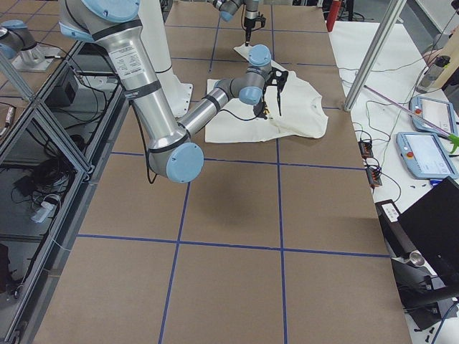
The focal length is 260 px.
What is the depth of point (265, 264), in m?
0.975
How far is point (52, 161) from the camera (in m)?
2.064
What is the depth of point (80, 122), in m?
2.407
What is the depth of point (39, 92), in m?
1.587
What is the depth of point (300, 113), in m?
1.413
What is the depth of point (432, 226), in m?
0.867
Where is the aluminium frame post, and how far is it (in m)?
(393, 11), 1.023 m
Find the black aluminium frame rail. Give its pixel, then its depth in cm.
(102, 110), 245.4 cm
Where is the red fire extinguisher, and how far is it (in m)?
(333, 12), 2.005 m
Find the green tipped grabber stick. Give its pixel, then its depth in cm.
(454, 139), 135.4 cm
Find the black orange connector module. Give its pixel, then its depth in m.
(366, 148), 1.379 m
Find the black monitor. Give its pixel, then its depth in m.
(430, 226), 0.878 m
